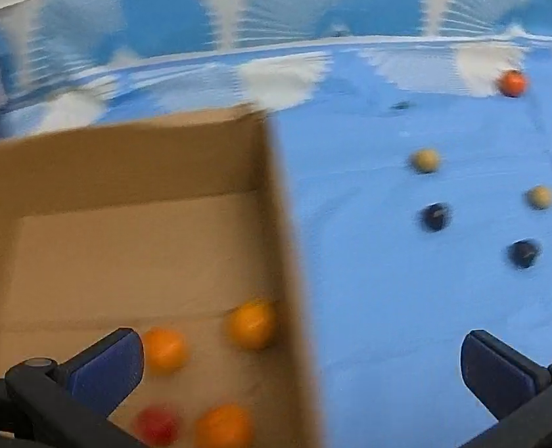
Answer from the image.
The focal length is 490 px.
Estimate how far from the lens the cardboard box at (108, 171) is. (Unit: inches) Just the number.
17.3
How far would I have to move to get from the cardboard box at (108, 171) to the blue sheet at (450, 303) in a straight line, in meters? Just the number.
0.337
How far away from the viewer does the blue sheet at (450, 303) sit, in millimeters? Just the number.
420
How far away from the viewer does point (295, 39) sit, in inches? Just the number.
25.3
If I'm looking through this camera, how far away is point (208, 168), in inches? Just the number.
17.7
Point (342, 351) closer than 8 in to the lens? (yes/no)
No
